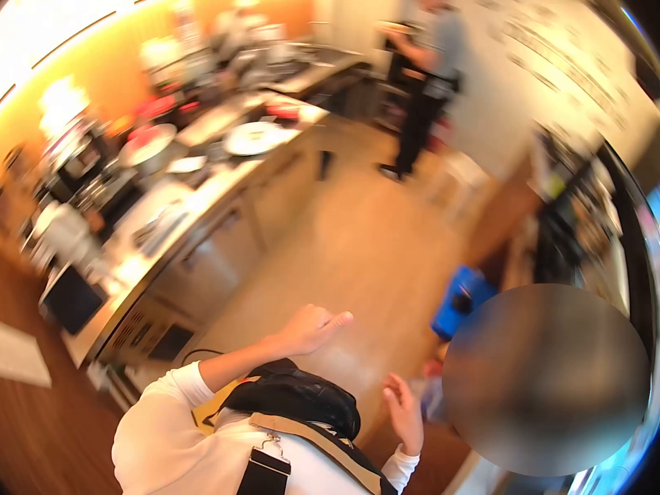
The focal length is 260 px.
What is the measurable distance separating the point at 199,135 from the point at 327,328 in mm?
894

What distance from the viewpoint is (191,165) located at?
816 mm

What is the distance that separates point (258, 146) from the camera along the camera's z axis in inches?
36.12

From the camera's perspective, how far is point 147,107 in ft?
2.57

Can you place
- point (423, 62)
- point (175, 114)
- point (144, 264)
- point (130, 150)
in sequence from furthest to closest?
1. point (423, 62)
2. point (175, 114)
3. point (130, 150)
4. point (144, 264)

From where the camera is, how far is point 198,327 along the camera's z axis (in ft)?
3.90

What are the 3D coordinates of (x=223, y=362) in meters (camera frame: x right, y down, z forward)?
(-0.155, 0.173, 0.327)

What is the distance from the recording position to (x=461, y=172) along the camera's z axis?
1.50 m

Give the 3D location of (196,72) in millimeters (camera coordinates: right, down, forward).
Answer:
(-601, -818, 847)

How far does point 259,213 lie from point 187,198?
373 millimetres

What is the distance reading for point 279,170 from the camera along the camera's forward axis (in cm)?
110.1

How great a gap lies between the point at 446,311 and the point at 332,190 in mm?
1159

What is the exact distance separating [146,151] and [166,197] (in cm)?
22.3

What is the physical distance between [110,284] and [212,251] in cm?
45.2

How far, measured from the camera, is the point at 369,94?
197.0 centimetres

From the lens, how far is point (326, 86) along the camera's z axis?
1.49m

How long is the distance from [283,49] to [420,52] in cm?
85.5

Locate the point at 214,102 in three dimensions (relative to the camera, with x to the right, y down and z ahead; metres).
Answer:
(-0.548, -0.706, 0.988)

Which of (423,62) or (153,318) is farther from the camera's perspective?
(423,62)

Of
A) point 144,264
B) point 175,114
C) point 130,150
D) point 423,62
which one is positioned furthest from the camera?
point 423,62

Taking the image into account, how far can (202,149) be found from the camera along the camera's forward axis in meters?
0.83

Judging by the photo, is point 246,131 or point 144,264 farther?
point 246,131
